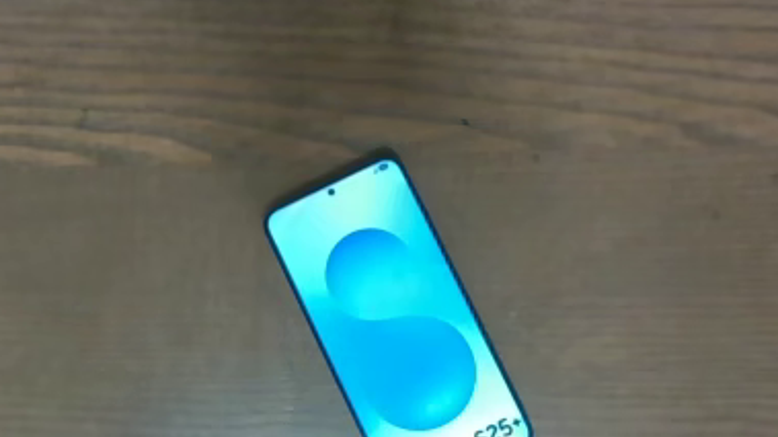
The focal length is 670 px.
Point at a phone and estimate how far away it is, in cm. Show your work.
Position in the image: (432, 396)
Edges: (327, 360), (464, 293)
Apparent size = √((464 − 327)² + (360 − 293)²) = 153 px
Actual size ≈ 7.3 cm
Depth = focal length × actual size / apparent size = 670 × 7.3 / 153 = 32.0 cm
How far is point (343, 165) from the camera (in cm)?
33.9
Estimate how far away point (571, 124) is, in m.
0.342
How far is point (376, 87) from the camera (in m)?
0.342
